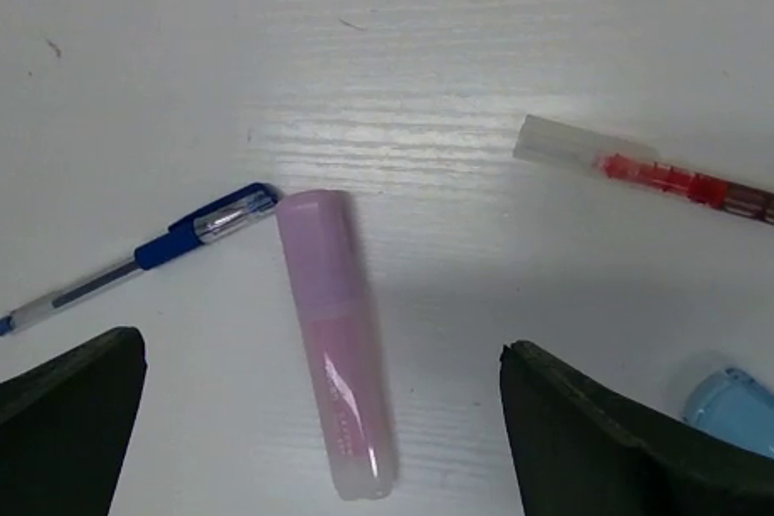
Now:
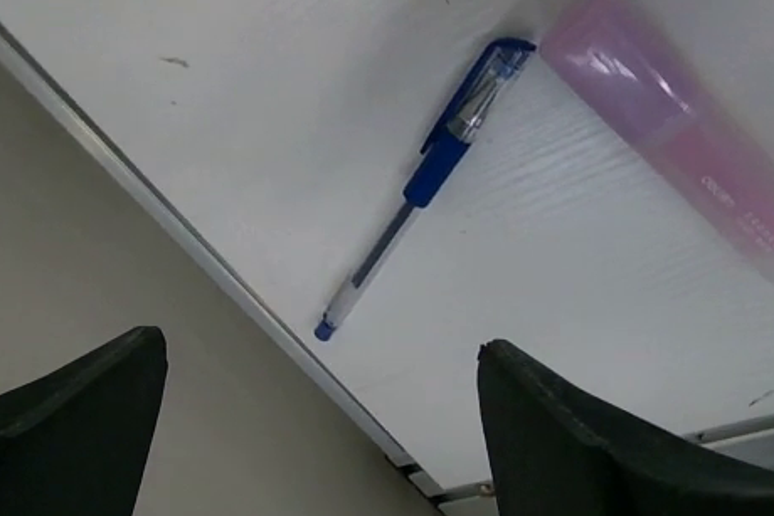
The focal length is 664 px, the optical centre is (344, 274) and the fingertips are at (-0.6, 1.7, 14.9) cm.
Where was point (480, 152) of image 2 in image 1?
[207, 257]
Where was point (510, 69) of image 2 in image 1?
[256, 207]
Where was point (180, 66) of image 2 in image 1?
[55, 53]
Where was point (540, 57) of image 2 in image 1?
[275, 213]
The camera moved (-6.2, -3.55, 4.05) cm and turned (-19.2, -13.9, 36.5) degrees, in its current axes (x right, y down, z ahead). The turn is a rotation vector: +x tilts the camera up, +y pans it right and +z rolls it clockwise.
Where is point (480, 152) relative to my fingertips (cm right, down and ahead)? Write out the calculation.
Match in image 1: (207, 257)
Lens distortion: small
Corrected for the turn = (207, 257) rotated by (19.2, 13.9, -36.5) degrees = (305, 80)
Shift in x = 305 - 480 = -175 px
Pixels from centre = 305 - 344 = -39 px
Depth = (focal length * move right - pixels from centre * move ahead) / shift = (664 * (-6.2) - (-39) * 4.05) / (-175) = (-4116.8 - (-157.95)) / (-175) = -3958.85 / (-175) = 22.6 cm
Right of the camera = (x - centre x) * depth / focal length = (480 - 344) * 22.6 / 664 = 4.6 cm
Down from the camera = (y - centre y) * depth / focal length = (152 - 274) * 22.6 / 664 = -4.2 cm
Offset = (right, down, depth) - fingertips = (4.6, -4.2, 22.6) - (-0.6, 1.7, 14.9) = (5.2, -5.9, 7.7) cm
Between the fingers? no
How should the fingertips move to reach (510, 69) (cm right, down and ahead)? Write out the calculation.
Match in image 1: (256, 207)
Lens distortion: small
Corrected for the turn = (256, 207) rotated by (19.2, 13.9, -36.5) degrees = (311, 4)
Shift in x = 311 - 510 = -199 px
Pixels from centre = 311 - 344 = -33 px
Depth = (focal length * move right - pixels from centre * move ahead) / shift = (664 * (-6.2) - (-33) * 4.05) / (-199) = (-4116.8 - (-133.65)) / (-199) = -3983.15 / (-199) = 20.0 cm
Right of the camera = (x - centre x) * depth / focal length = (510 - 344) * 20.0 / 664 = 5.0 cm
Down from the camera = (y - centre y) * depth / focal length = (69 - 274) * 20.0 / 664 = -6.2 cm
Offset = (right, down, depth) - fingertips = (5.0, -6.2, 20.0) - (-0.6, 1.7, 14.9) = (5.6, -7.9, 5.1) cm
Between the fingers? no
